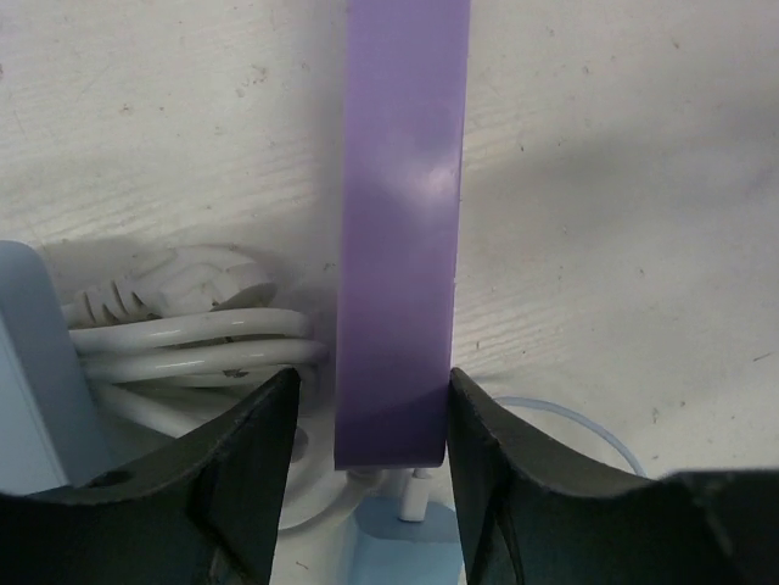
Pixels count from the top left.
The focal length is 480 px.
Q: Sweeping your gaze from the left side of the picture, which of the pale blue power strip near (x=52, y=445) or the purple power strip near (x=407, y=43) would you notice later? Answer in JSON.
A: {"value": "the purple power strip"}
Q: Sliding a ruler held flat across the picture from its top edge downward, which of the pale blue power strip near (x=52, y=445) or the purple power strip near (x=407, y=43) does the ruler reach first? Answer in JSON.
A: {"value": "the purple power strip"}
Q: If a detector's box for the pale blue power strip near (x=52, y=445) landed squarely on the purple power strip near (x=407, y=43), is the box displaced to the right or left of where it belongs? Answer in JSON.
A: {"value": "right"}
